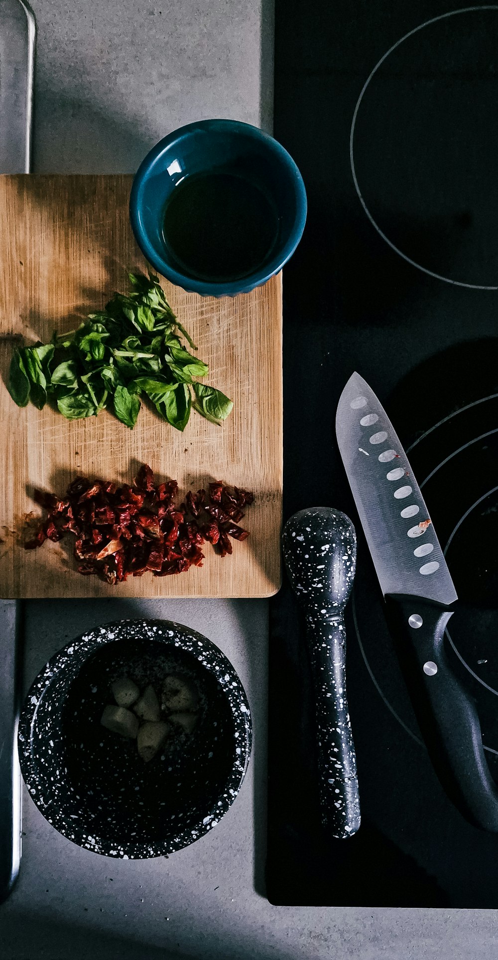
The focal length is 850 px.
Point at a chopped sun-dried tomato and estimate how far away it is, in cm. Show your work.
Position in the image: (139, 525)
Endpoints: (30, 527), (237, 523)
Span in the image = √((237 - 30)² + (527 - 523)²) = 207 px
True span ≈ 11.1 cm
Distance = focal length × true span / span in the image = 850 × 11.1 / 207 = 45.6 cm
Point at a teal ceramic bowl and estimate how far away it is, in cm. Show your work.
Position in the image: (251, 179)
Endpoints: (130, 216), (303, 185)
Span in the image = √((303 - 130)² + (216 - 185)²) = 176 px
True span ≈ 8.9 cm
Distance = focal length × true span / span in the image = 850 × 8.9 / 176 = 43.0 cm
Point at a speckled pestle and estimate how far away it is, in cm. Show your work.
Position in the image: (325, 634)
Endpoints: (316, 507), (342, 838)
Span in the image = √((342 - 316)² + (838 - 507)²) = 332 px
True span ≈ 17.4 cm
Distance = focal length × true span / span in the image = 850 × 17.4 / 332 = 44.5 cm
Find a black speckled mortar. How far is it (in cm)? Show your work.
Position in the image: (112, 764)
Endpoints: (93, 851), (176, 624)
Span in the image = √((176 - 93)² + (851 - 624)²) = 242 px
True span ≈ 12.6 cm
Distance = focal length × true span / span in the image = 850 × 12.6 / 242 = 44.3 cm
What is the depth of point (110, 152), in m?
0.484
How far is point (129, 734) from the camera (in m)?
0.460
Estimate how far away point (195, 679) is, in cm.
47.0
